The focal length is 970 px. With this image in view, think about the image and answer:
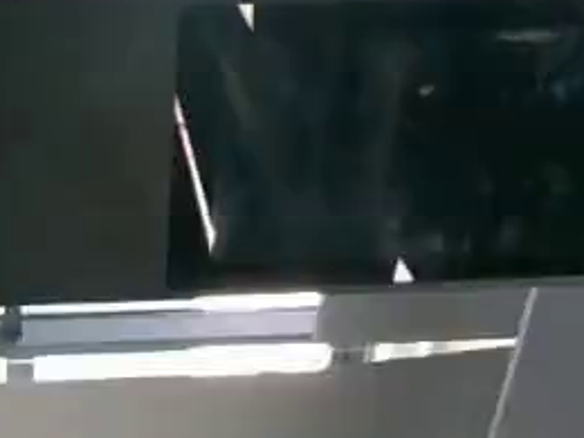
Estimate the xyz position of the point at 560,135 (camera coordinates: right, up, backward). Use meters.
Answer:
(0.108, 0.036, -0.444)

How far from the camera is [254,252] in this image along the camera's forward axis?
43.9 centimetres

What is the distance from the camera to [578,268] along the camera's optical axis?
1.583ft

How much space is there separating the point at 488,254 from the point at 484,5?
0.12 metres

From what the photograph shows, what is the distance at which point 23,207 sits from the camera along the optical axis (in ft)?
1.31

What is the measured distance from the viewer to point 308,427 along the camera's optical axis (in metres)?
2.47

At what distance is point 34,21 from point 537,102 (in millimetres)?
211

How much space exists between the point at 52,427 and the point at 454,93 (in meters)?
2.04

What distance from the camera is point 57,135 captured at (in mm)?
388

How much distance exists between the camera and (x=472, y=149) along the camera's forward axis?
1.434ft

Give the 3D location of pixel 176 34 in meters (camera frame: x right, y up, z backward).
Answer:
(-0.046, 0.073, -0.380)

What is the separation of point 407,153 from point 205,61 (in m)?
0.10

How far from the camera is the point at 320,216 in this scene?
437 mm

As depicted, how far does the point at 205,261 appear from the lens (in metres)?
0.43

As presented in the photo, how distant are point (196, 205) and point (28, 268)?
0.08 meters

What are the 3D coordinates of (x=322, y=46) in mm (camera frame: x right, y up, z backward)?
(10, 70, -397)

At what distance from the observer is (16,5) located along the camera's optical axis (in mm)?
356
